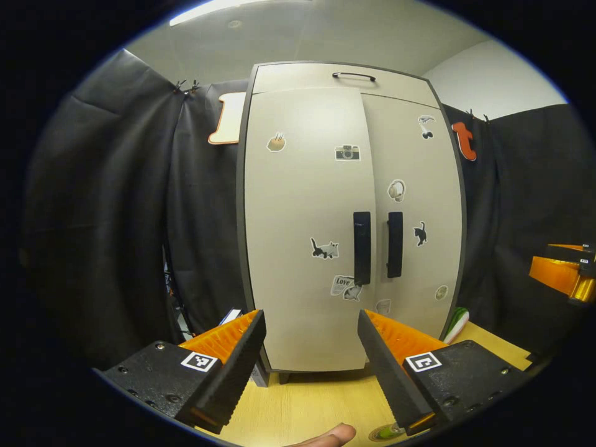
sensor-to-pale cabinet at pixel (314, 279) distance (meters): 0.340
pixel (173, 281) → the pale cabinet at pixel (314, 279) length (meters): 0.639
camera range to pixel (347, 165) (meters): 0.333
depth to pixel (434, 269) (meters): 0.360
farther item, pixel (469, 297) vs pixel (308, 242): pixel (469, 297)
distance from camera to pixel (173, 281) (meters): 0.656
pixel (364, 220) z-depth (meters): 0.329
